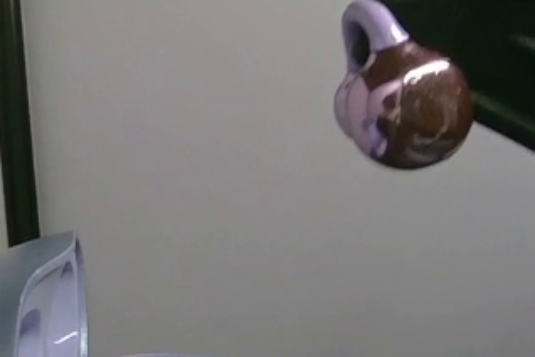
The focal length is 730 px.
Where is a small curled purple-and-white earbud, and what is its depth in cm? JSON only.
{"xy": [402, 105], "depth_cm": 10.8}
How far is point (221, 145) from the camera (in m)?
0.781
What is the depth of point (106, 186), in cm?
85.9
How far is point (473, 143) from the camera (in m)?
0.656
